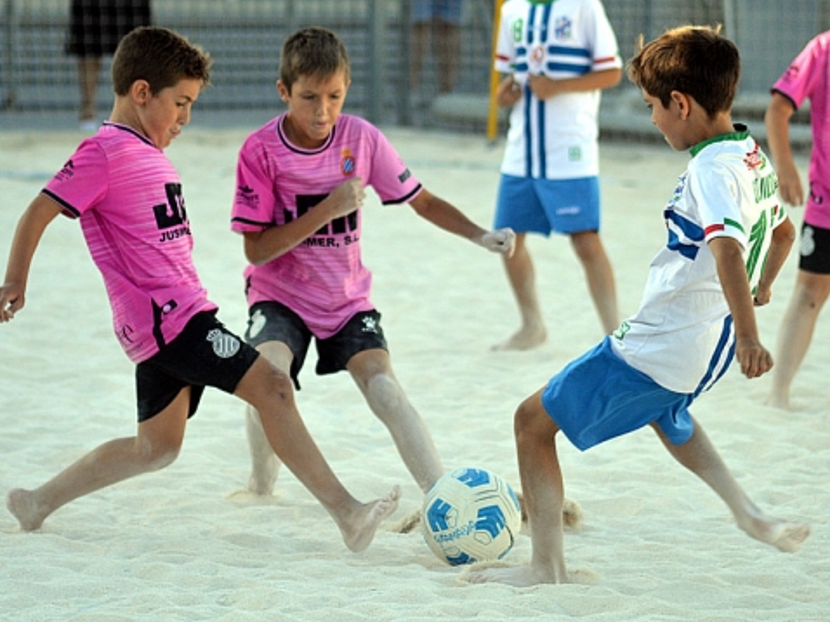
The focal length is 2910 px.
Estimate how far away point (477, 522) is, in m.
7.547
